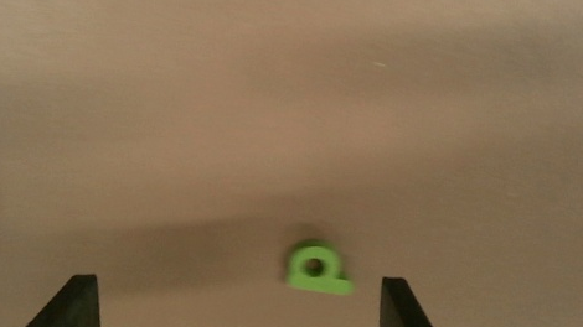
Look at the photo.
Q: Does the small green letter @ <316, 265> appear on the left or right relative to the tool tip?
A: right
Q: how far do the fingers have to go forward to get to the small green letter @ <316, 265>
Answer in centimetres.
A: 7.9
